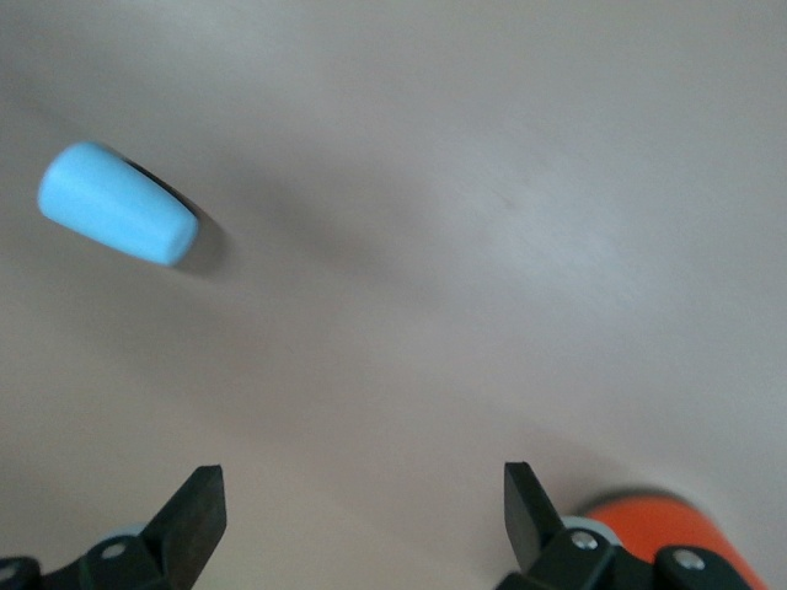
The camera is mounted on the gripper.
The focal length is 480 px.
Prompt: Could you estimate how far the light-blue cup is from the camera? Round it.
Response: 39 centimetres.

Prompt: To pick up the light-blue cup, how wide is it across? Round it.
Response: roughly 7 centimetres

